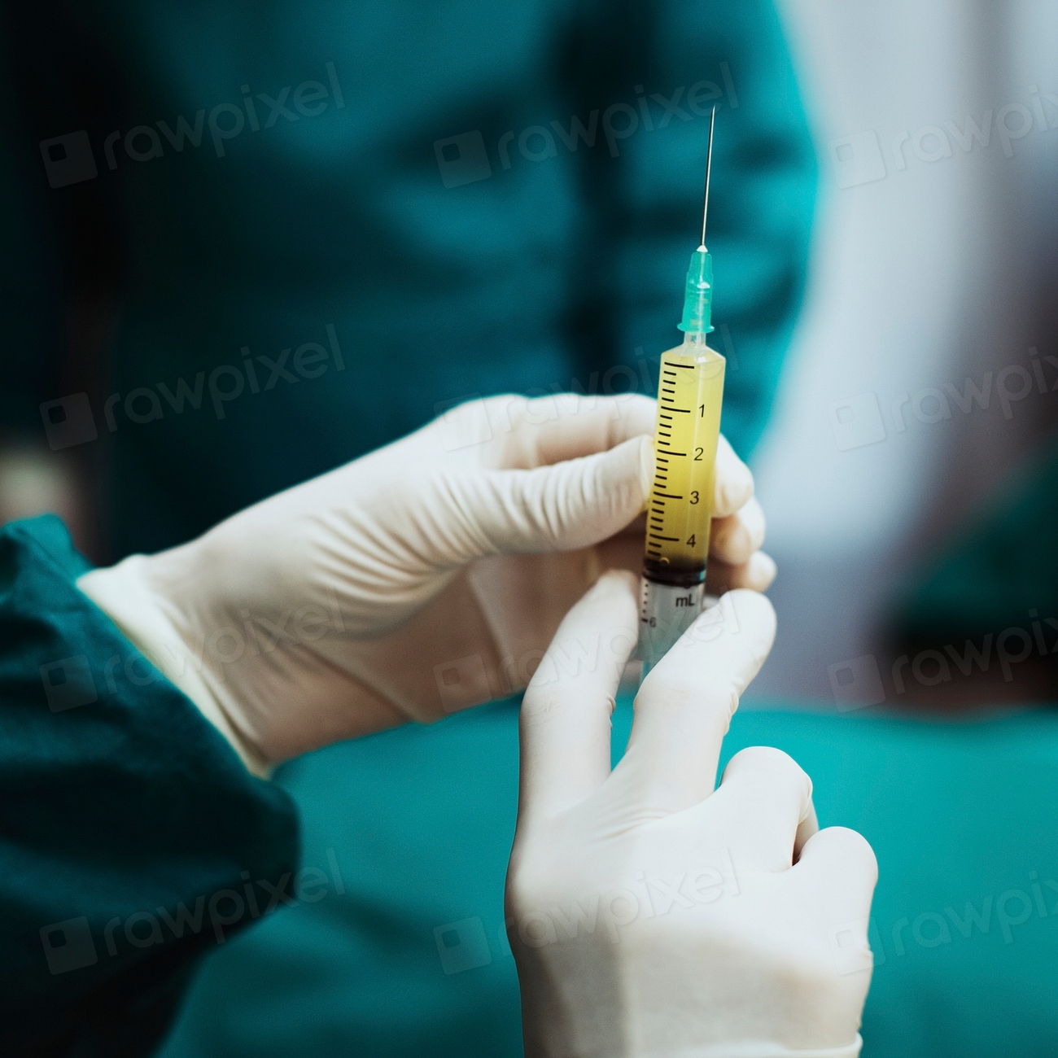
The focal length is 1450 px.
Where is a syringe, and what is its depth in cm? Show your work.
Pixel: (683, 464)
Edge pixels: (644, 671), (712, 112)
Apparent span = sqrt((712 - 644)^2 + (671 - 112)^2) = 563 px
True span ≈ 12.2 cm
Depth = focal length * true span / apparent span = 1450 * 12.2 / 563 = 31.4 cm
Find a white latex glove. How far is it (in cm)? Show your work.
Pixel: (406, 574)
Edge pixels: (158, 663), (734, 457)
Apparent span = sqrt((734 - 158)^2 + (663 - 457)^2) = 612 px
True span ≈ 14.9 cm
Depth = focal length * true span / apparent span = 1450 * 14.9 / 612 = 35.3 cm
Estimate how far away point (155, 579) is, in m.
0.359
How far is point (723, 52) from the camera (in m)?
0.376
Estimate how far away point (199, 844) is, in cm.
32.8
